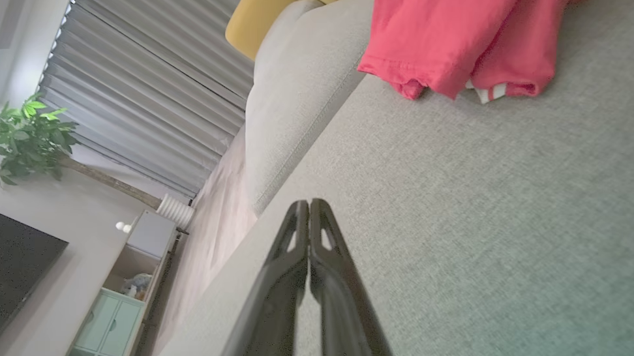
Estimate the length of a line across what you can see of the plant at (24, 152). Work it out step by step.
Real span ≈ 78.0 cm
Edge pixels: (9, 184), (48, 107)
Apparent span = √((48 − 9)² + (184 − 107)²) = 86 px
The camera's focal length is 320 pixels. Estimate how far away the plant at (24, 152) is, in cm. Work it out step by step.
Depth = focal length × real span / apparent span = 320 × 78.0 / 86 = 290.2 cm
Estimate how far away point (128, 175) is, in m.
3.805
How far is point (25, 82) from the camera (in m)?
3.238
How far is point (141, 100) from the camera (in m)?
3.512
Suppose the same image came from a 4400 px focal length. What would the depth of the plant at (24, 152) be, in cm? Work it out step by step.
Depth = focal length × real span / apparent span = 4400 × 78.0 / 86 = 3990.7 cm
